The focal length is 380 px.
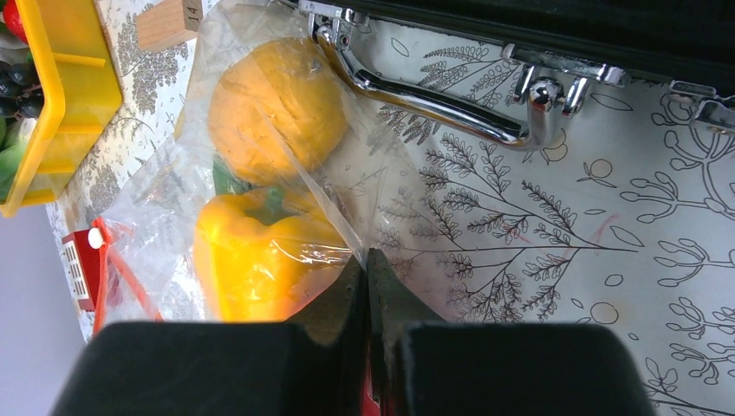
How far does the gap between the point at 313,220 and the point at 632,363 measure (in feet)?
0.492

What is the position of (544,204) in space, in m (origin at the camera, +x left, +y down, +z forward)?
(-0.068, -0.003, 0.147)

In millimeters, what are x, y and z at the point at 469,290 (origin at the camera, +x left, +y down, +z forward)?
(-46, 36, 174)

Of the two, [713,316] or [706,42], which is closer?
[706,42]

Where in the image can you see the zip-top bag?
(165, 185)

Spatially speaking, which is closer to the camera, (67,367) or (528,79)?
(528,79)

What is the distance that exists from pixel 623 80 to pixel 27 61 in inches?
17.79

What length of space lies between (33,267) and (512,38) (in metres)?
0.863

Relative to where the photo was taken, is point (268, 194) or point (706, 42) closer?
point (706, 42)

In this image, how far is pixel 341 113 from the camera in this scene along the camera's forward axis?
182mm

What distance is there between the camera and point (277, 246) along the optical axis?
0.162 m

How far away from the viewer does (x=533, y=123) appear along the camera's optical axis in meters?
0.122

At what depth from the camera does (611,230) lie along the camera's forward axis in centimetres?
13.5

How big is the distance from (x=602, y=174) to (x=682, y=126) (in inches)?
1.03

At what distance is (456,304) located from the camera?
0.180 m

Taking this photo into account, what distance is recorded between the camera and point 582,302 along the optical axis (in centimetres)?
14.5

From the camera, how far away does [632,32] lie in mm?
91

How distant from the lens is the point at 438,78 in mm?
165
